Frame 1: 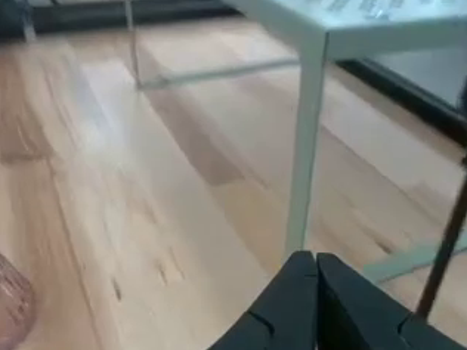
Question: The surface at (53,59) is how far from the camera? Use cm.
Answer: 54.6 centimetres

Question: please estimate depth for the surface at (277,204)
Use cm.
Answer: 33.7 centimetres

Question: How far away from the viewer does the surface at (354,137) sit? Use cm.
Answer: 41.9 centimetres

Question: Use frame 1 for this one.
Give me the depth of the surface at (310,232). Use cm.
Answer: 31.3 centimetres

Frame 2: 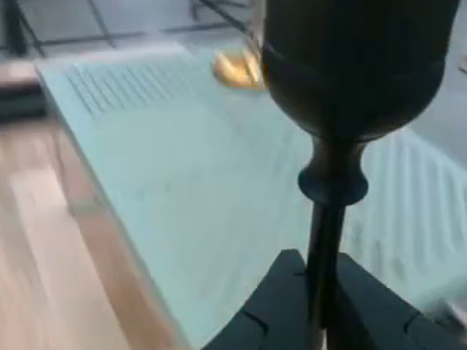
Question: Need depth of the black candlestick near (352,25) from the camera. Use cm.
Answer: 6.9 centimetres

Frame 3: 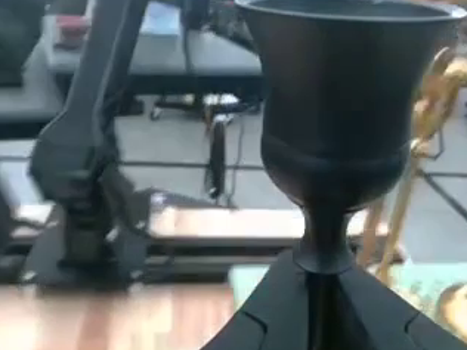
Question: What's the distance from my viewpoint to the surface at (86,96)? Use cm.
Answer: 48.4 centimetres

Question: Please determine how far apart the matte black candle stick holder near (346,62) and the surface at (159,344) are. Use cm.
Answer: 44.0 centimetres

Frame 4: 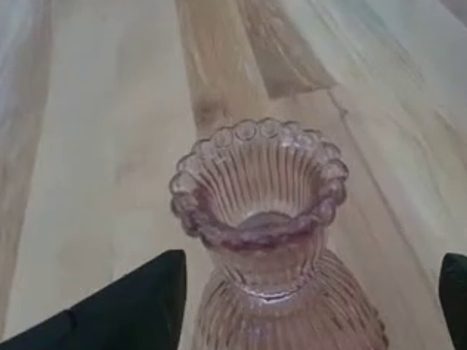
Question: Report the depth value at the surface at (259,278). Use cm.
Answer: 11.6 centimetres

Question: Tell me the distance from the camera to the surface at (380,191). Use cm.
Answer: 21.0 centimetres

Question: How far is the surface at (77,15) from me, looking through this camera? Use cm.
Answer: 38.0 centimetres

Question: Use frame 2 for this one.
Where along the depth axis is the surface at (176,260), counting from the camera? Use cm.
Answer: 24.1 centimetres

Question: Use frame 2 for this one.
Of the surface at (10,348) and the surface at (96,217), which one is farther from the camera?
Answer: the surface at (96,217)

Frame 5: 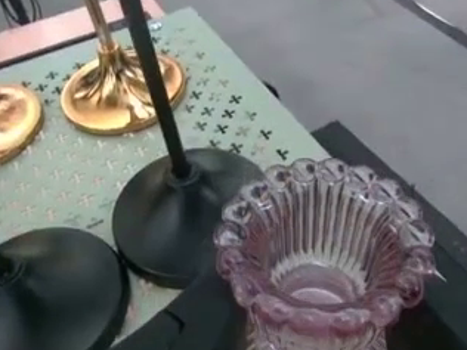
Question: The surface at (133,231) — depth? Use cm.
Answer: 18.8 centimetres

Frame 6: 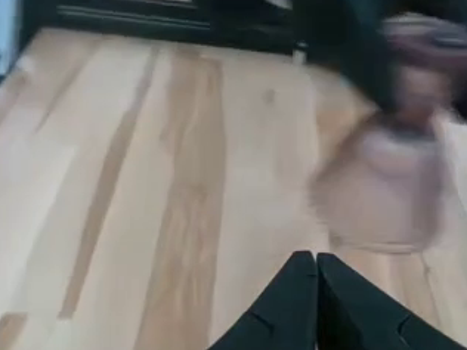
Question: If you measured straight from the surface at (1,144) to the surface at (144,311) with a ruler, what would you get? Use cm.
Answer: 21.3 centimetres

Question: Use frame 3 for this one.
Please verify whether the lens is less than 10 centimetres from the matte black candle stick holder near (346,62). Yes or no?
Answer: yes

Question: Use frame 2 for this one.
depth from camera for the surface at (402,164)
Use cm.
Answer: 32.8 centimetres

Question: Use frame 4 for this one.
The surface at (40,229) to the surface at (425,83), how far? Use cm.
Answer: 21.1 centimetres

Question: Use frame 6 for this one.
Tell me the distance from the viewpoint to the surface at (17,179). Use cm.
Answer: 40.3 centimetres

